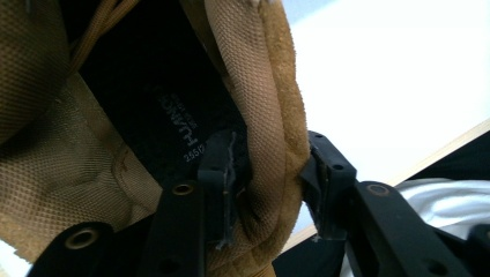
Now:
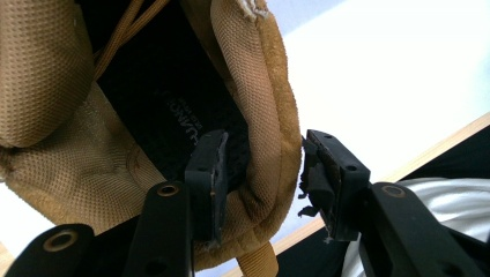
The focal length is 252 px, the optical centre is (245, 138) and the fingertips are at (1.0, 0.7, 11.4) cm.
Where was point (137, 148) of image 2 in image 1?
[126, 149]
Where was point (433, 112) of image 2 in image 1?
[442, 112]
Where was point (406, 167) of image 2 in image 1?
[412, 168]
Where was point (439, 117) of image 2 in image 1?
[448, 117]
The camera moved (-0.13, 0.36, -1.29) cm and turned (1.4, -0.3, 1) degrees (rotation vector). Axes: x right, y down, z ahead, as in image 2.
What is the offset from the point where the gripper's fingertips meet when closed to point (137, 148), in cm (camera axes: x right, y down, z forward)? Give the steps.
In image 1: (126, 149)
Lens distortion: small, but the shift is too small to rely on once the turn is undone
Depth ≈ 16.1 cm
Right of the camera = (x − centre x) × depth ÷ focal length = (137 − 245) × 16.1 ÷ 252 = -6.9 cm
Down from the camera = (y − centre y) × depth ÷ focal length = (148 − 138) × 16.1 ÷ 252 = 0.6 cm
From the fingertips = (right, down, depth) − fingertips = (-6.9, 0.6, 16.1) − (1.0, 0.7, 11.4) = (-7.9, -0.1, 4.7) cm
Between the fingers? no
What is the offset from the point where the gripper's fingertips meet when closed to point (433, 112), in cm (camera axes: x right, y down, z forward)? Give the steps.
In image 1: (442, 112)
Lens distortion: small, but the shift is too small to rely on once the turn is undone
Depth ≈ 24.5 cm
Right of the camera ≈ 18.6 cm
Down from the camera ≈ -2.6 cm
From the fingertips = (right, down, depth) − fingertips = (18.6, -2.6, 24.5) − (1.0, 0.7, 11.4) = (17.6, -3.3, 13.1) cm
Between the fingers? no
